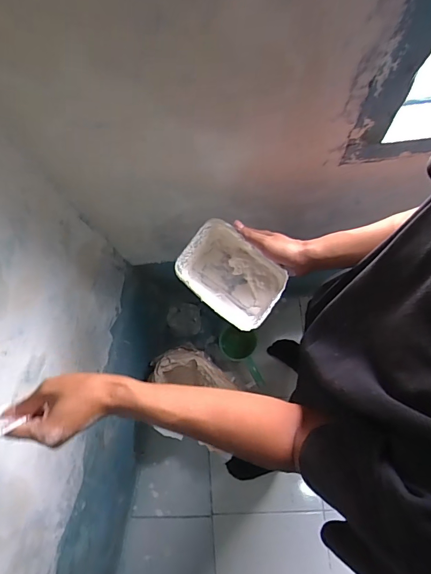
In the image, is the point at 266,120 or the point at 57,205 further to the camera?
the point at 57,205

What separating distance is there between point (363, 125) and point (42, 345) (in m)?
0.620

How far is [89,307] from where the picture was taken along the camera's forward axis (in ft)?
2.767

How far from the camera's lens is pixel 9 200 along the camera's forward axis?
539 mm

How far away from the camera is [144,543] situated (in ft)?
4.394

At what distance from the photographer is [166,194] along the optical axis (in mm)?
694

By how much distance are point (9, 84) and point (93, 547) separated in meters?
1.159

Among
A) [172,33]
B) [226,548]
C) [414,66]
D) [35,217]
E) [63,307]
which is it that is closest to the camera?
[172,33]

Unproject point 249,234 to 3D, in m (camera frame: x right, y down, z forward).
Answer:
(0.052, -0.082, 0.611)

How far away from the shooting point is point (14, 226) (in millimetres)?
556

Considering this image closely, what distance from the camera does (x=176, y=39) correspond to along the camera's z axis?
404 millimetres

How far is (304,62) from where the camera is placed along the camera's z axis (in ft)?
1.476

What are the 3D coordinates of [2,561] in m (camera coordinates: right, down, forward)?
(-0.356, 0.460, 0.635)

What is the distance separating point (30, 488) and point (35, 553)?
0.167 meters

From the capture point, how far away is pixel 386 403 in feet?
0.938

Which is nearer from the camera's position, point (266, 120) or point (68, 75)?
point (68, 75)

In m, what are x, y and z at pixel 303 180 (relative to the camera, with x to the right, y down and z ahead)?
(0.152, -0.184, 0.678)

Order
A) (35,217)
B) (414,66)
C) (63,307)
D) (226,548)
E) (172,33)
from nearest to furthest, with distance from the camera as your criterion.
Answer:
1. (172,33)
2. (414,66)
3. (35,217)
4. (63,307)
5. (226,548)

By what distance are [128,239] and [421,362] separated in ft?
2.340

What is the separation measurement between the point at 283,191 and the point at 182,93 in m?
0.293

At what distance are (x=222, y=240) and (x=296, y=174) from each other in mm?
166

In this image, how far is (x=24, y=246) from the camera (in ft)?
1.935

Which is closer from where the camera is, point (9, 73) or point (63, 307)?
point (9, 73)
